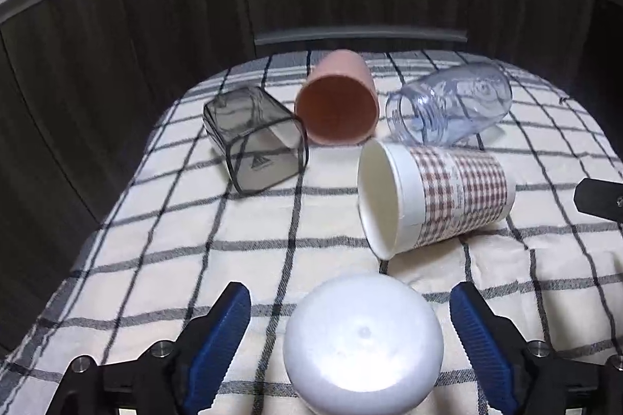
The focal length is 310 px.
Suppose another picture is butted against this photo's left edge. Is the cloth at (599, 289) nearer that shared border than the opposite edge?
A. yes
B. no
B
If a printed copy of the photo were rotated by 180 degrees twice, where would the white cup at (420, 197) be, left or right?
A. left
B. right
B
